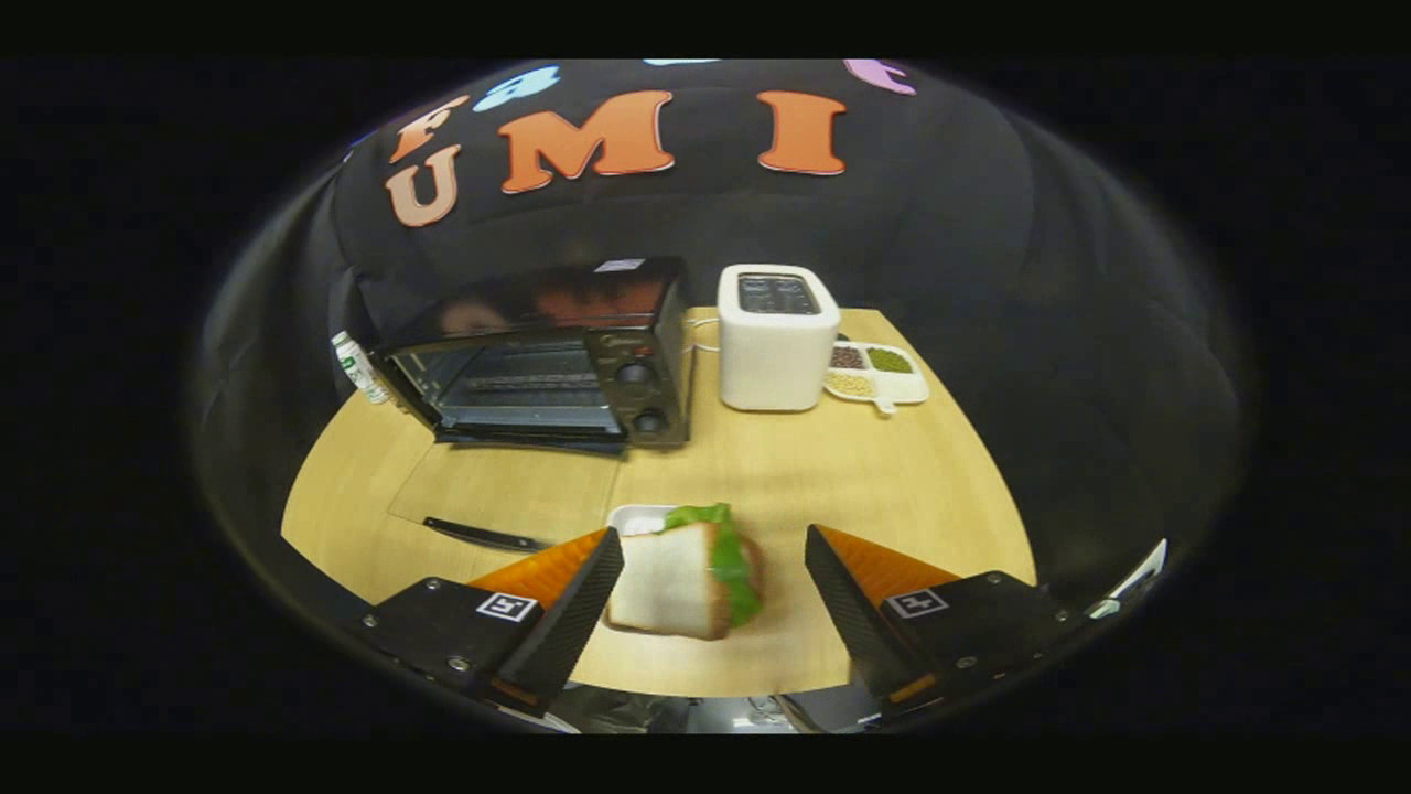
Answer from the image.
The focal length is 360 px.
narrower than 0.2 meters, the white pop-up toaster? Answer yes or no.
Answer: yes
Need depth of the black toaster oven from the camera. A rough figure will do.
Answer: 0.43 meters
